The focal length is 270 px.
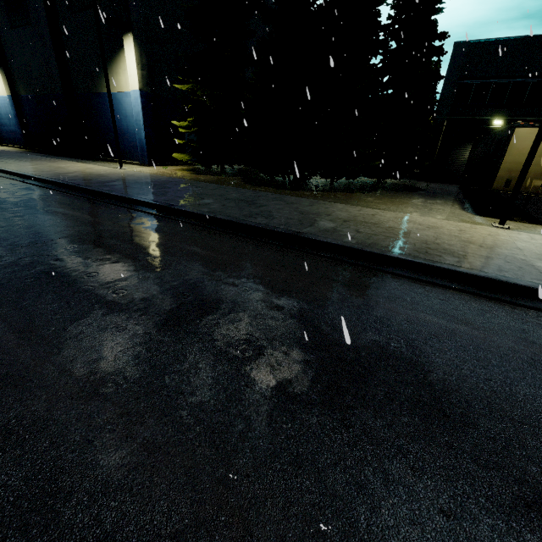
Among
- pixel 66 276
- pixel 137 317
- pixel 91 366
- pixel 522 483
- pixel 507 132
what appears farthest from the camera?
pixel 507 132

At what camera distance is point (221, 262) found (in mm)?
6008

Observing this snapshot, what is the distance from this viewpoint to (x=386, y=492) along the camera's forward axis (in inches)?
84.7

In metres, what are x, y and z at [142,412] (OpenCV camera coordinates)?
(-1.25, 1.38, 2.64)

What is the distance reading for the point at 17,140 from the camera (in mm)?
31688

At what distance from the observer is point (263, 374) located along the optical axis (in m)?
3.17

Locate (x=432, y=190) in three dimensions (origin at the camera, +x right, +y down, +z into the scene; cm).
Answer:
(1147, -575, 1927)

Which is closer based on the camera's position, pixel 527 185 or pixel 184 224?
pixel 184 224

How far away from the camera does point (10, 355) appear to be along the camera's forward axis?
321cm

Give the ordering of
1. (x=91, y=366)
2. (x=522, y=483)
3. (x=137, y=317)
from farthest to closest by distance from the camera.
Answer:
(x=137, y=317) → (x=91, y=366) → (x=522, y=483)

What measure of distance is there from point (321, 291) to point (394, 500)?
327 cm

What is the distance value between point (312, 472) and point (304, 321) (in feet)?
7.00

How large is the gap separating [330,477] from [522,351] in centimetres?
352

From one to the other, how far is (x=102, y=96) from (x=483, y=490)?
30.2m

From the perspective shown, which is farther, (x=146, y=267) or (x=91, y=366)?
(x=146, y=267)

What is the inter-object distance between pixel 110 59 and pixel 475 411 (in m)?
28.8

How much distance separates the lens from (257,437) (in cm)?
249

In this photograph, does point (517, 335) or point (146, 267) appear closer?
point (517, 335)

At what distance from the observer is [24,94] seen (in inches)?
1092

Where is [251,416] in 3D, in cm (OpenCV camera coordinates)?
(-20, 144, 268)

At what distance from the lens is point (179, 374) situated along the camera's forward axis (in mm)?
3092

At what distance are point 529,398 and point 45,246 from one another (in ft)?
29.2

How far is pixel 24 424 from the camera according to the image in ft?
8.09
